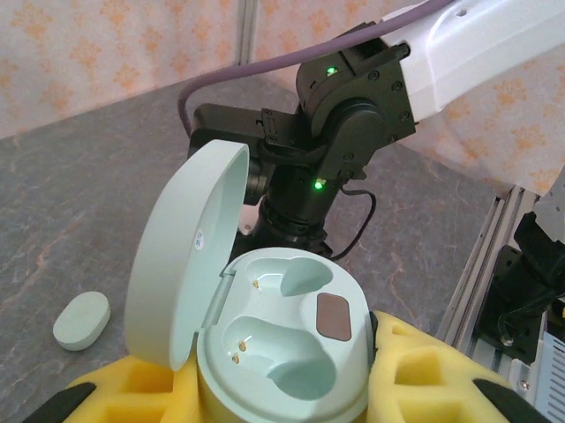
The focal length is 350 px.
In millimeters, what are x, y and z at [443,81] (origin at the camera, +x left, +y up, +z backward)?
(-102, 81, -213)

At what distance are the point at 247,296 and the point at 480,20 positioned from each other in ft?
0.681

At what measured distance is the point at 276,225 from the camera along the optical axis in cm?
29.4

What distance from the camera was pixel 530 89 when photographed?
61.8 centimetres

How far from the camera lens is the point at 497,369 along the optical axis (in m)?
0.408

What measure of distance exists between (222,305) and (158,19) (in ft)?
2.566

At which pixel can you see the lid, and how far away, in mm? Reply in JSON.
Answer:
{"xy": [181, 265], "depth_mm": 56}

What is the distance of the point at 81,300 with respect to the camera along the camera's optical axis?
36.3cm

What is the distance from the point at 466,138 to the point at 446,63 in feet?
1.967

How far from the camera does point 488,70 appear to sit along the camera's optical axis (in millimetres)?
214

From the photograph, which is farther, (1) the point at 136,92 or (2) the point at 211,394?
(1) the point at 136,92

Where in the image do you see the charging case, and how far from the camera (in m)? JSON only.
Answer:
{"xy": [291, 353], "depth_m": 0.078}

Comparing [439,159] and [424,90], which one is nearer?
[424,90]

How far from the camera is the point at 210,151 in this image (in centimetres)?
7.7

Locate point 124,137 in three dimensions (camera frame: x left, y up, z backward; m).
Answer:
(0.277, 0.136, -0.620)

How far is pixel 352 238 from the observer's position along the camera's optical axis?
1.725 feet

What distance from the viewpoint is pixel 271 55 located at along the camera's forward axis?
90.7 centimetres

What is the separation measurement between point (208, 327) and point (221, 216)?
0.032 meters

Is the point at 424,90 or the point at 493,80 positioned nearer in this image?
the point at 424,90
